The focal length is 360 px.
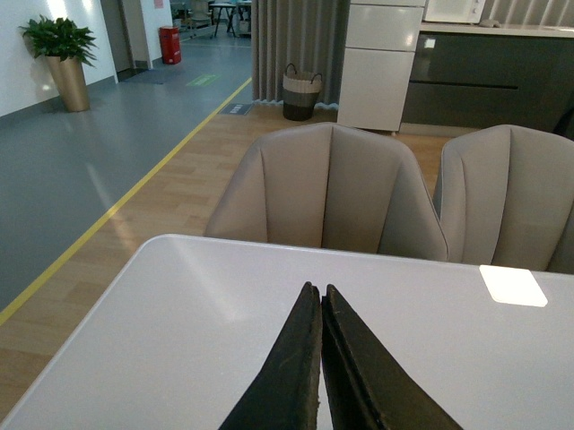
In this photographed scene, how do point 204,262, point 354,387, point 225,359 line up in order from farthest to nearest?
point 204,262 → point 225,359 → point 354,387

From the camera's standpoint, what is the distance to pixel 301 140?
27.67 inches

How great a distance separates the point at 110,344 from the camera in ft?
1.631

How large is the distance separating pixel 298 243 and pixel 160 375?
1.318ft

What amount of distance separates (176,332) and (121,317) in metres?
0.093

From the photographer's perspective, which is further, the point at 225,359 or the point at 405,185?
the point at 405,185

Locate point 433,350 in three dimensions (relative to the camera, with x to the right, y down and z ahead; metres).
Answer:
(0.207, 0.184, 0.501)

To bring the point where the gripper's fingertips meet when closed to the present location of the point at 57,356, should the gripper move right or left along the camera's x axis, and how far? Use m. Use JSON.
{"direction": "left", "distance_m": 0.318}

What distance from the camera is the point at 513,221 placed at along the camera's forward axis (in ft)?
2.436

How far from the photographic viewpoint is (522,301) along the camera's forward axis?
58.8cm

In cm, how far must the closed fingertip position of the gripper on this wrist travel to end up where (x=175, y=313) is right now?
49.8

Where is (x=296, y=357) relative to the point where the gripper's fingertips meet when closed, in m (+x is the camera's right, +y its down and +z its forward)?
(-0.007, 0.005, -0.033)

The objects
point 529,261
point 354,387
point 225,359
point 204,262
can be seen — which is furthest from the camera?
point 529,261

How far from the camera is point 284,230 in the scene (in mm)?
759

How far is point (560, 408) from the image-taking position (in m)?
0.432

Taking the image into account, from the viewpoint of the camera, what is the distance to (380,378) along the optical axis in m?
0.065

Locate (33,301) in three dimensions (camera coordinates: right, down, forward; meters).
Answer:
(-1.064, 0.343, 1.491)

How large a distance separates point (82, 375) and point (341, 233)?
0.510 m

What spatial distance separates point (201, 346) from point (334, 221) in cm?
37.3

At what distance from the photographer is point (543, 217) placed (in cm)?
73.4

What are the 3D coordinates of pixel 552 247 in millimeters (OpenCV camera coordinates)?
(569, 59, 758)

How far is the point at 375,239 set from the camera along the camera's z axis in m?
0.742

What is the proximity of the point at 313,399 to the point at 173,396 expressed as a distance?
442 millimetres

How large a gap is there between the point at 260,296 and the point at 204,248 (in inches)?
6.88

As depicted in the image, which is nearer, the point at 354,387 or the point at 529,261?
the point at 354,387

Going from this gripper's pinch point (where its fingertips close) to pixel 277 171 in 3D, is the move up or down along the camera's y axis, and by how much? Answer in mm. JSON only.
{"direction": "up", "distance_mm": 118}

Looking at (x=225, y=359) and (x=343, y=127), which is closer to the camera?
(x=225, y=359)
